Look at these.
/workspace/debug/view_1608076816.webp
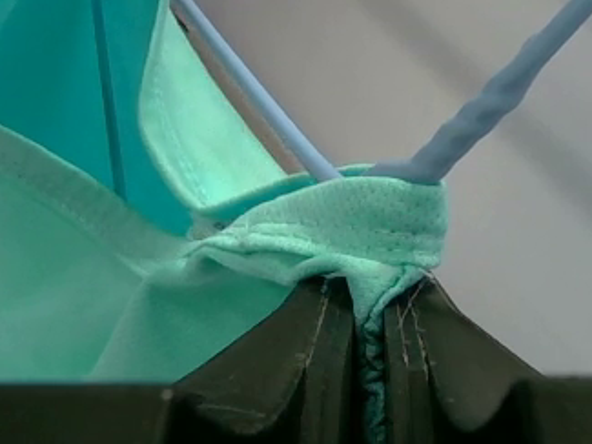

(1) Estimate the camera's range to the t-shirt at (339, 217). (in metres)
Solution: 0.121 metres
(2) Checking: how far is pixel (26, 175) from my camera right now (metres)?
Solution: 0.208 metres
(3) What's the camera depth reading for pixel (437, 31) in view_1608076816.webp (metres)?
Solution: 0.666 metres
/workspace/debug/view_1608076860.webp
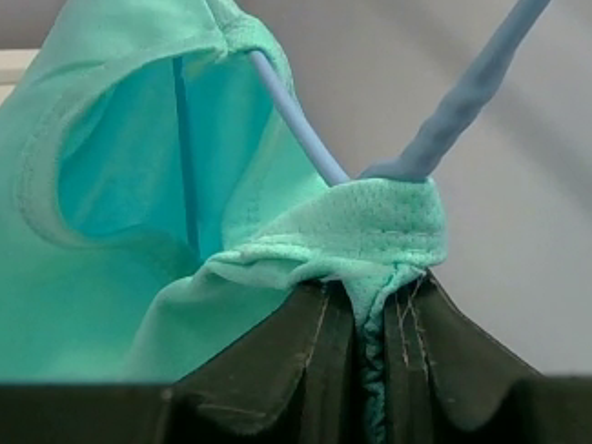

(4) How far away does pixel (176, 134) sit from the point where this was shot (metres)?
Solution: 0.202 metres
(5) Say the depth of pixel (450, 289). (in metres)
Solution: 0.733 metres
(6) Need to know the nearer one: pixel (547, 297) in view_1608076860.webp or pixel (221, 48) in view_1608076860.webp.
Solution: Pixel (221, 48) in view_1608076860.webp
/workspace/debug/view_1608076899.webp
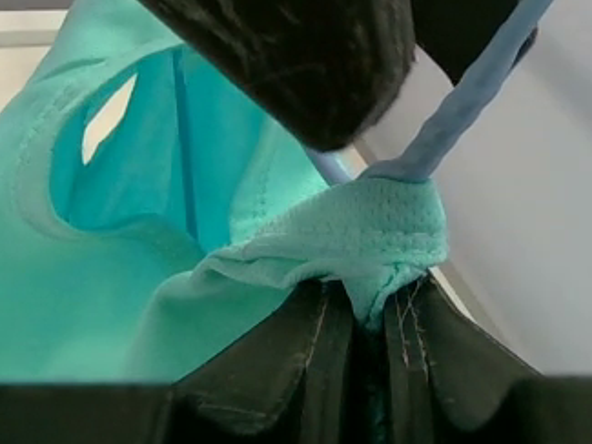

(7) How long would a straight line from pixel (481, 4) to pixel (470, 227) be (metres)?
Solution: 0.641 metres
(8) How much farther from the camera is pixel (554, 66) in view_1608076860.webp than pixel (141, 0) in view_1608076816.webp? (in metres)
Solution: 0.373 metres
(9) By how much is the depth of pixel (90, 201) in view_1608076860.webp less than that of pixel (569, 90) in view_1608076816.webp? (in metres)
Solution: 0.370 metres
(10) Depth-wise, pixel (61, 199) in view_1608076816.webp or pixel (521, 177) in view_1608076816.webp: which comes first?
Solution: Pixel (61, 199) in view_1608076816.webp
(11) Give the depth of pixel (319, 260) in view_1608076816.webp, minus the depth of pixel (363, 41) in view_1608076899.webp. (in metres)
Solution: 0.055 metres
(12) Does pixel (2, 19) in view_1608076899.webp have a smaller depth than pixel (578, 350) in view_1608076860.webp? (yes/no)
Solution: No
